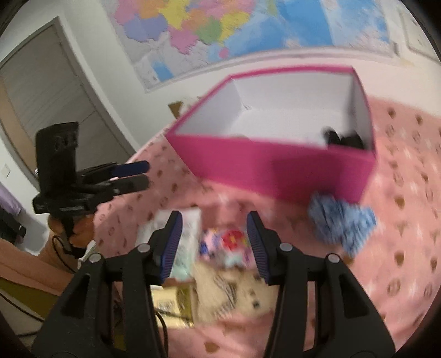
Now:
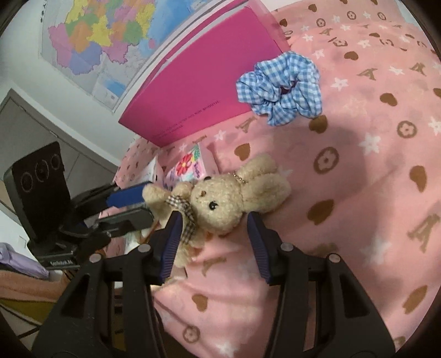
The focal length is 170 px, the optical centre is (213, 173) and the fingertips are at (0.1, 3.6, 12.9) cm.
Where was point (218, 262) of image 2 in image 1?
[239, 329]
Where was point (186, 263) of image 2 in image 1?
[209, 321]
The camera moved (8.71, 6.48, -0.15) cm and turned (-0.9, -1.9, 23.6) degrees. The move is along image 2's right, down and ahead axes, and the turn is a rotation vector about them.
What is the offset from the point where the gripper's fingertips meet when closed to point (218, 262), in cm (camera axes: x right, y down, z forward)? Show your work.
Match in image 1: (239, 329)
Lens distortion: too large to triangulate
Depth by eye: about 12.2 cm
Right of the camera: about 0.3 cm
Down from the camera: about 7.1 cm
From the fingertips = (right, down, depth) - fingertips = (0.3, 7.1, 12.2) - (0.1, 3.6, 12.9) = (0.2, 3.5, -0.7) cm
If I closed now, would that point be between the fingertips? no
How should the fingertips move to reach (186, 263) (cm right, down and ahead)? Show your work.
Match in image 1: (209, 321)
Lens distortion: too large to triangulate
Depth by eye: about 12.8 cm
Right of the camera: about -2.4 cm
Down from the camera: about 7.7 cm
From the fingertips = (right, down, depth) - fingertips = (-2.4, 7.7, 12.8) - (0.1, 3.6, 12.9) = (-2.5, 4.1, -0.1) cm
If I closed now, would that point be between the fingertips? no
